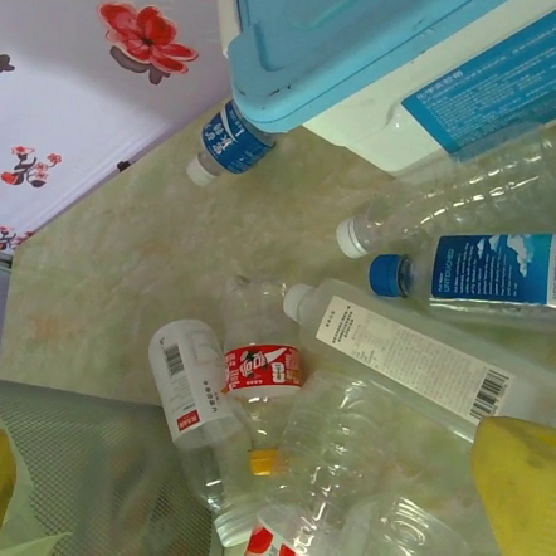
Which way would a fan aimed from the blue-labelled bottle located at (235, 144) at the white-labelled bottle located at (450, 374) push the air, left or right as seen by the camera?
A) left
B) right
B

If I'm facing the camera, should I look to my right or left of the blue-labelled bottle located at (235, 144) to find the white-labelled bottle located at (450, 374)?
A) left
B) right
A

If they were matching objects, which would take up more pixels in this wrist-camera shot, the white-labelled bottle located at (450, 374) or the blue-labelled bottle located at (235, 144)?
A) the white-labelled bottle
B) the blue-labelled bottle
A

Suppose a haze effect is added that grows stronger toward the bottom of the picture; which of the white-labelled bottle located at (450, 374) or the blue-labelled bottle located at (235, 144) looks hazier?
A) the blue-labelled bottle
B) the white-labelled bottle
B

